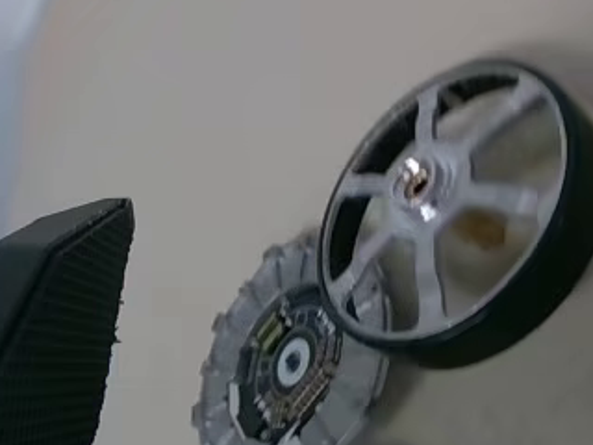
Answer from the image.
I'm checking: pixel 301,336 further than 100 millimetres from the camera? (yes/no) yes
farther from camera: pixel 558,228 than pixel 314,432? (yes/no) no
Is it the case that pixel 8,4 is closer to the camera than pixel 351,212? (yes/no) no
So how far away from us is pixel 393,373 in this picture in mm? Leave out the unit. 231
